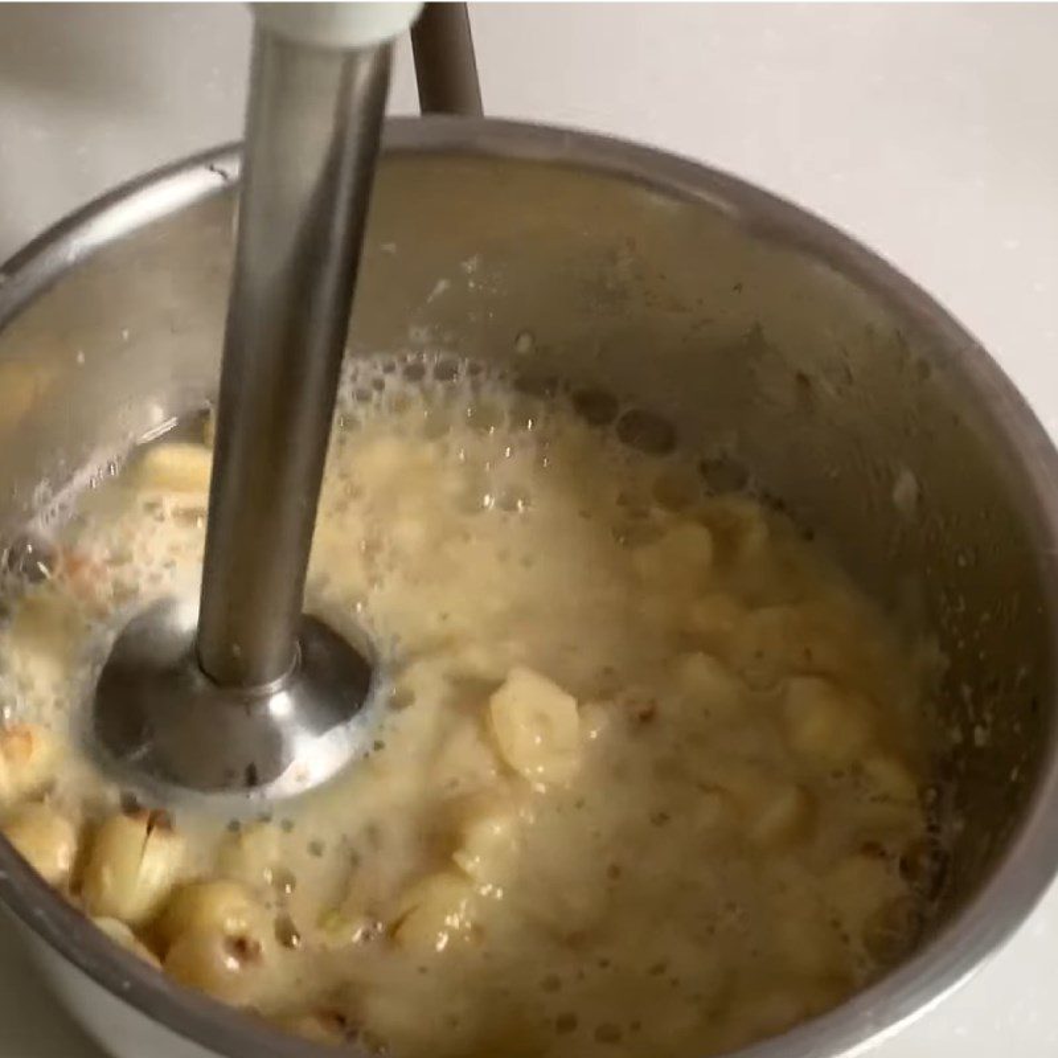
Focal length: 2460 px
The distance between the lens and the blender stainless shaft @ (283, 343) is 17.4 inches.
